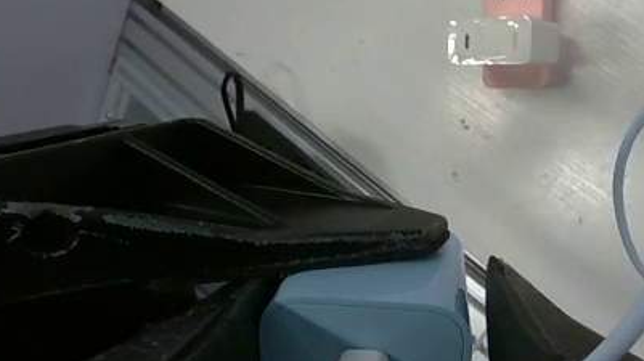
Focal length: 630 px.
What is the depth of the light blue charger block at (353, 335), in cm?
13.0
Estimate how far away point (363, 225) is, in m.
0.137
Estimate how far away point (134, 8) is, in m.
0.671
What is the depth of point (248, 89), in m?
0.605
